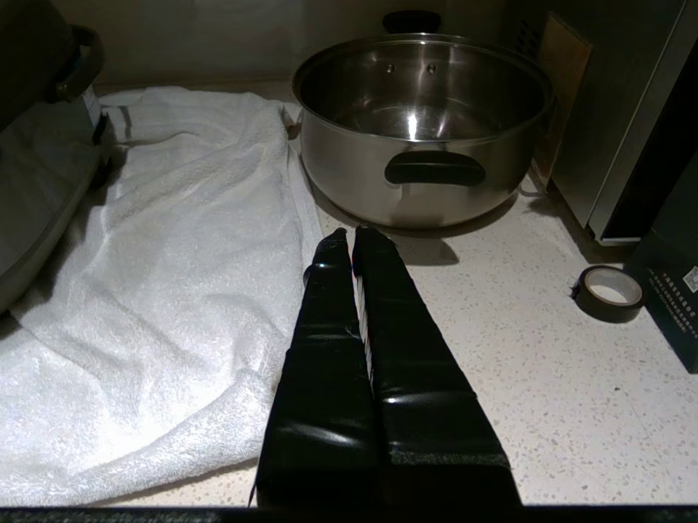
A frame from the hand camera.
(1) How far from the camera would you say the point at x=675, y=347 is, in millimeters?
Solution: 389 millimeters, roughly.
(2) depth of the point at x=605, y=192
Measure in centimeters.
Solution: Roughly 41.5 centimeters.
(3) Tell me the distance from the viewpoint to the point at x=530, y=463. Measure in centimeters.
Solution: Maybe 31.8 centimeters.
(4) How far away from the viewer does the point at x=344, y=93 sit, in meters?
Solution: I'd say 0.554 meters.
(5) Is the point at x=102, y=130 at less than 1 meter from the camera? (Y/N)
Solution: Y
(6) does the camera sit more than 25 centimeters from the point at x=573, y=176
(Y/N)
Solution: Y
